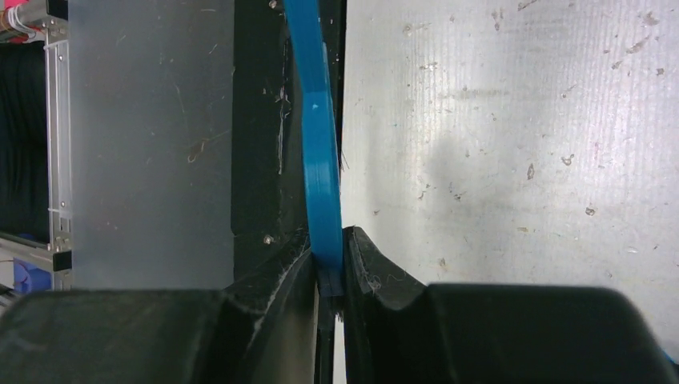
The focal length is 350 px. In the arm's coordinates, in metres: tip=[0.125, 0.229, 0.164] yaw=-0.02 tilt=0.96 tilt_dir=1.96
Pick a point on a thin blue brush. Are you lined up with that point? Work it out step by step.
Thin blue brush: pixel (320, 160)
Spot straight below the gripper: (427, 210)
Offset right in the image ~ 0.018 m, ignoring height (the point only appears left of the landing spot because of the viewpoint)
Offset up in the image ~ 0.028 m
Image right, in the arm's axes = (cos(yaw), sin(yaw)) = (cos(-0.02), sin(-0.02)) = (1.000, -0.020)
Image up, in the arm's axes = (-sin(yaw), cos(yaw)) = (0.020, 1.000)
Move = offset right * image right + offset up * image up = 0.018 * (1.000, -0.020) + 0.028 * (0.020, 1.000) = (0.019, 0.028) m
Target = tip + move = (0.125, 0.229) + (0.019, 0.028) = (0.144, 0.257) m
Distance to move = sqrt(0.019**2 + 0.028**2) = 0.034 m
Lined up (within 0.02 m)? 0.034 >= 0.02, so no
